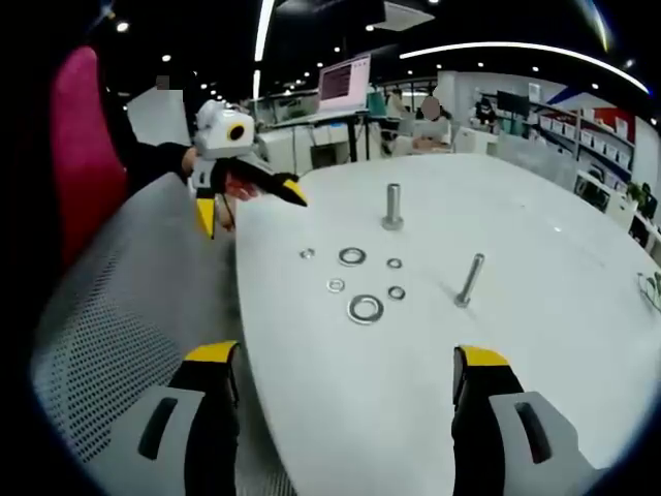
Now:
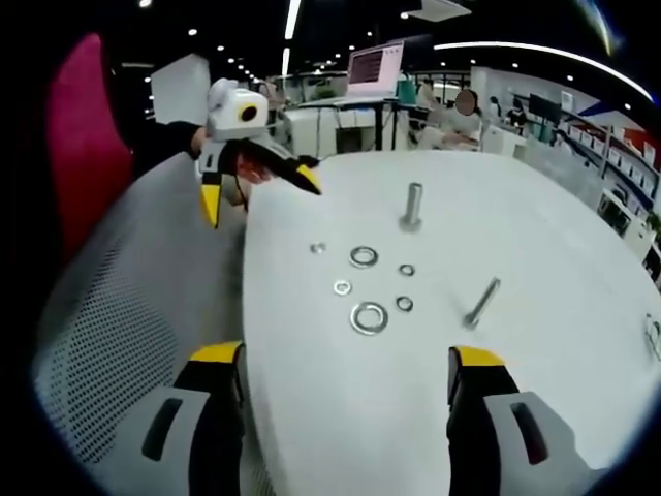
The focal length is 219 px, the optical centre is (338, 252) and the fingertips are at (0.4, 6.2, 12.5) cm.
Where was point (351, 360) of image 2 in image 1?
[352, 349]
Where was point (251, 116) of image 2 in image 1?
[239, 135]
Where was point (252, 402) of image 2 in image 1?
[261, 405]
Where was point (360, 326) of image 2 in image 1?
[357, 317]
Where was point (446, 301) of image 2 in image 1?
[435, 285]
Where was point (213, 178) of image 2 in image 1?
[206, 193]
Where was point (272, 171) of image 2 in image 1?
[259, 186]
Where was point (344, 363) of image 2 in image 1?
[346, 353]
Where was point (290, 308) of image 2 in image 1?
[287, 310]
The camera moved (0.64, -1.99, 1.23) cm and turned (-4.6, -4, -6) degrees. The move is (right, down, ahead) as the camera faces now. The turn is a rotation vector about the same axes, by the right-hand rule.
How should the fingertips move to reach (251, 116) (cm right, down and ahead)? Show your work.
Match in image 1: (239, 135)
Lens distortion: too large to triangulate
Depth ~ 20.3 cm
Right of the camera ~ -10.0 cm
Down from the camera ~ -15.8 cm
Offset = (right, down, depth) - fingertips = (-10.0, -15.8, 20.3) - (0.4, 6.2, 12.5) = (-10.4, -22.0, 7.8) cm
Is that point where the fingertips would close? no
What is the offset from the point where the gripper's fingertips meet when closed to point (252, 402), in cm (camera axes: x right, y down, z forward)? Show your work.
Match in image 1: (261, 405)
Lens distortion: too large to triangulate
Depth ~ 14.0 cm
Right of the camera ~ -7.1 cm
Down from the camera ~ 12.4 cm
Offset = (right, down, depth) - fingertips = (-7.1, 12.4, 14.0) - (0.4, 6.2, 12.5) = (-7.5, 6.2, 1.5) cm
Is that point where the fingertips would close? no
